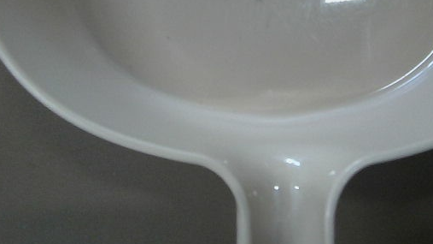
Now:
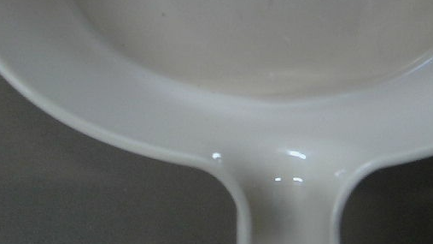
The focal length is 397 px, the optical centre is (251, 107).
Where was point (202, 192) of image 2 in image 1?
[189, 177]
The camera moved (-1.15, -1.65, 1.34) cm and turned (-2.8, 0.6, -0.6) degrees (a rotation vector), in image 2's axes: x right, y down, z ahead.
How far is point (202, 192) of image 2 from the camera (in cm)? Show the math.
Same point in image 1: (189, 177)
Lens distortion: small
With the camera's turn undone = (189, 177) rotated by (2.8, -0.6, 0.6) degrees = (185, 157)
Shift in y = 157 - 192 = -35 px
Pixels from centre = 157 - 107 = 50 px
Depth = (focal length · move down - pixels from centre · move ahead) / shift = (397 · (-1.65) - 50 · 1.34) / (-35) = (-655.05 - 67) / (-35) = -722.05 / (-35) = 20.6 cm
